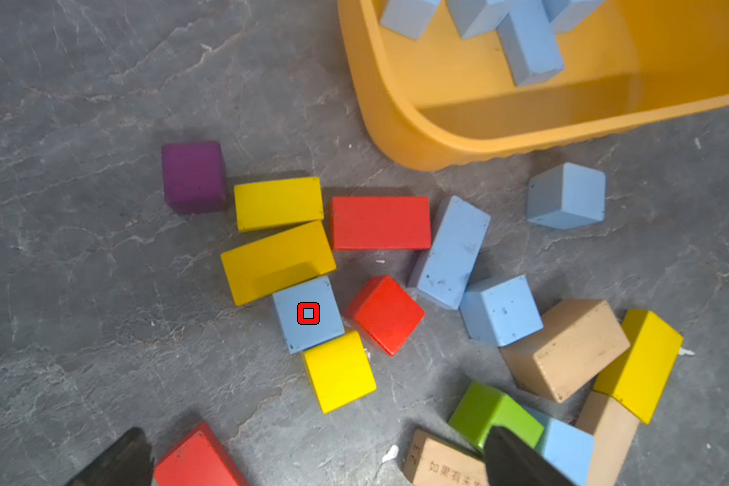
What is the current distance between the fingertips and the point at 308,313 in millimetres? 84
